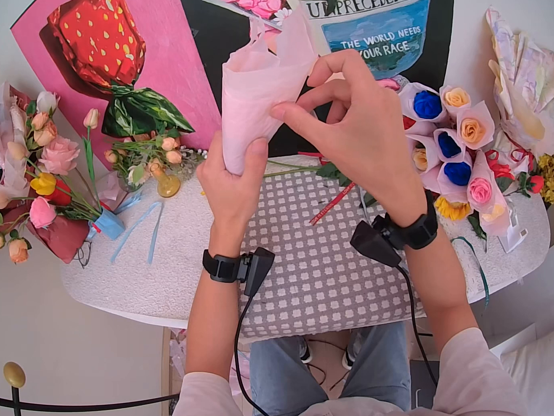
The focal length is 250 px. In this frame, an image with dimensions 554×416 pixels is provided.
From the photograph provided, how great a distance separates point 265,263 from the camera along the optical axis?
33.6 centimetres

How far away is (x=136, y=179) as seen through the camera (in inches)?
18.49

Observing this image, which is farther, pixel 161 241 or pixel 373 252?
pixel 161 241

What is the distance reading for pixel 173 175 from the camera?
0.520m

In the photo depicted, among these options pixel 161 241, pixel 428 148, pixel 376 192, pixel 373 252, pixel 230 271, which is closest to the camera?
pixel 376 192

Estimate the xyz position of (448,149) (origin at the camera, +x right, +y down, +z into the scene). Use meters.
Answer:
(0.319, -0.110, 0.369)

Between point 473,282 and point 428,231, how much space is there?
259 millimetres

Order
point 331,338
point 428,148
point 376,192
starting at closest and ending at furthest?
point 376,192 < point 428,148 < point 331,338

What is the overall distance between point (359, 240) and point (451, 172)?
291mm

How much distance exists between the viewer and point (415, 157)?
1.402 feet

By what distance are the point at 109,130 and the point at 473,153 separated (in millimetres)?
854

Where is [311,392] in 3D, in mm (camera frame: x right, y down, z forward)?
(98, 499, 530)

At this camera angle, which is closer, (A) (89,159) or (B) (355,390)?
(A) (89,159)

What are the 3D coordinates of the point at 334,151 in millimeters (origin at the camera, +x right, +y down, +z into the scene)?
(49, -48, 202)

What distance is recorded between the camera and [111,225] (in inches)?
18.09

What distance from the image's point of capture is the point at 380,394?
0.446 meters

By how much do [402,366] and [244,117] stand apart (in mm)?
675

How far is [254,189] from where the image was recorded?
0.902ft

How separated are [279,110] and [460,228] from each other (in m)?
0.419

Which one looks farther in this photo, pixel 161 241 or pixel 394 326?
pixel 394 326

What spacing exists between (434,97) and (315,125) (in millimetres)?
309

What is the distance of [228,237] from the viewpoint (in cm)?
30.9

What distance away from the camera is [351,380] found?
0.542 m
